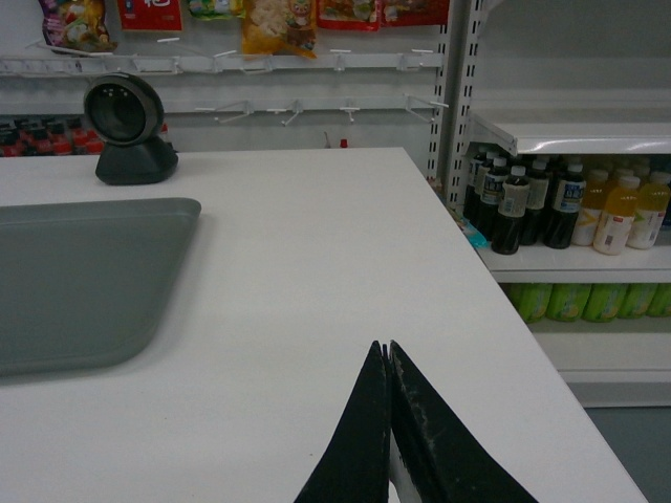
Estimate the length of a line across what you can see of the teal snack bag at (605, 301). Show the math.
Real size ≈ 9.4 cm
Edge pixels: (589, 296), (619, 306)
Size in pixels = sqrt((619 - 589)^2 + (306 - 296)^2) = 32 px
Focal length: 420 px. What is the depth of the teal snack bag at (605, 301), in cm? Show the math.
Distance from the camera = focal length * real size / size in pixels = 420 * 9.4 / 32 = 123.4 cm
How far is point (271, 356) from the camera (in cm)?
27.2
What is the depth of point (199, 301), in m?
0.33
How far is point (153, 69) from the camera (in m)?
1.05
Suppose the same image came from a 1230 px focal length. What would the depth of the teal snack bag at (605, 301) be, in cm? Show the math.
Distance from the camera = focal length * real size / size in pixels = 1230 * 9.4 / 32 = 361.3 cm
